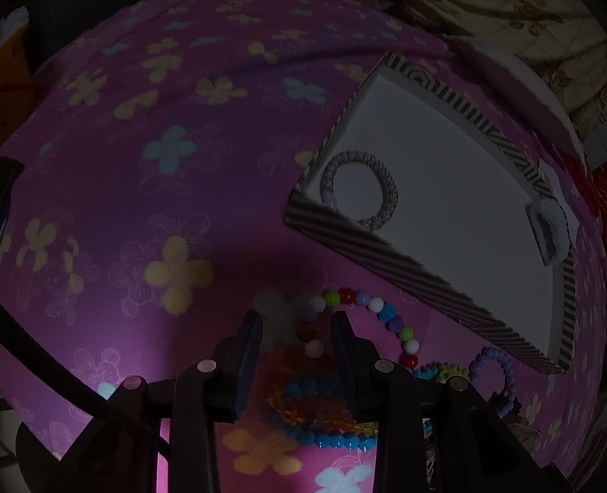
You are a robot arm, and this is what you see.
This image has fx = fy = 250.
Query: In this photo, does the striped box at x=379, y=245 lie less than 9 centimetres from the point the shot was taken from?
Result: nope
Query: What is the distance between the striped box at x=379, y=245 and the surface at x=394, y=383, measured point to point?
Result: 6.7 centimetres
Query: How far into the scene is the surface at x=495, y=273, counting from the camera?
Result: 17.7 centimetres
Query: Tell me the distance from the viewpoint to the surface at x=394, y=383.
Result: 6.6 centimetres
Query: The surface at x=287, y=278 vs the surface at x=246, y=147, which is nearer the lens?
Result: the surface at x=287, y=278
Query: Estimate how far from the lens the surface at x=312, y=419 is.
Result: 10.8 centimetres
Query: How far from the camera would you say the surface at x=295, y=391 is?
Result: 11.2 centimetres
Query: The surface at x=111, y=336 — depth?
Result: 10.4 centimetres
